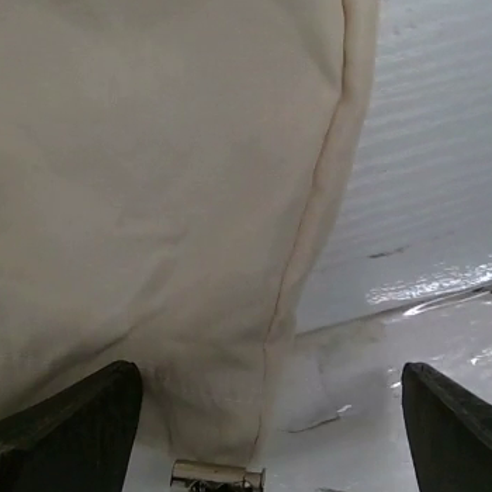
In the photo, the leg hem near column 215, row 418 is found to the left of the gripper.
